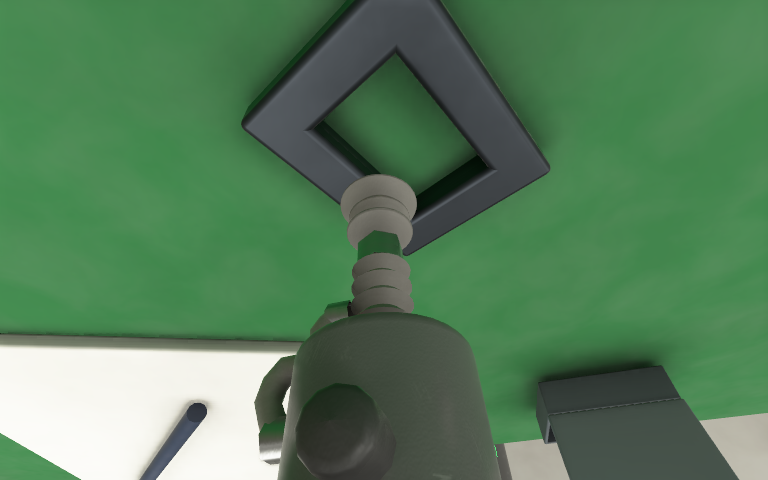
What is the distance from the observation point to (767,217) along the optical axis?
20.4 centimetres

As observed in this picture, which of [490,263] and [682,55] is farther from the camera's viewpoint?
[490,263]

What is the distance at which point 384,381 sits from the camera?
2.45 inches

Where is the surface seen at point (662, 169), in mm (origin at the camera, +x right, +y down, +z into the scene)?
(131, -33, 179)

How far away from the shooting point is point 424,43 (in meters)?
0.12

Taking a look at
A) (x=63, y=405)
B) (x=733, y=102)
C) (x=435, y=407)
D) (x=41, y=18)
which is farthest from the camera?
(x=63, y=405)

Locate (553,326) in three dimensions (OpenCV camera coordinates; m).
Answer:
(0.123, 0.063, 0.275)

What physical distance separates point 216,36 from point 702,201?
235mm

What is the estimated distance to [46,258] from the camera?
0.681 ft

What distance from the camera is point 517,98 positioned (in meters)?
0.15

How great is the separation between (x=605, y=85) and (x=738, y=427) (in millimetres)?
3360

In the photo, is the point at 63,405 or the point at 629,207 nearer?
the point at 629,207

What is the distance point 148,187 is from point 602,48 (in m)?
0.20

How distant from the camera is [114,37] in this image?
0.13 meters

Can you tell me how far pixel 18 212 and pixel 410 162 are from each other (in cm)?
19.1

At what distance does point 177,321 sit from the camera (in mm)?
255

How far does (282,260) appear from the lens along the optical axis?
0.21m

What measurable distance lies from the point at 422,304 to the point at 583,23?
6.78 inches

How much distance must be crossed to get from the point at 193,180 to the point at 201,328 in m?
0.13

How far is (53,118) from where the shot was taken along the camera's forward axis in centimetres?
15.1

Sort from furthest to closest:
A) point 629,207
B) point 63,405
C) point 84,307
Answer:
point 63,405 > point 84,307 > point 629,207

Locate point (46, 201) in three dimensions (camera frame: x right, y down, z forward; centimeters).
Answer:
(-16.0, -1.8, 18.0)

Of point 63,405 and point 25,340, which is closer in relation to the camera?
point 25,340
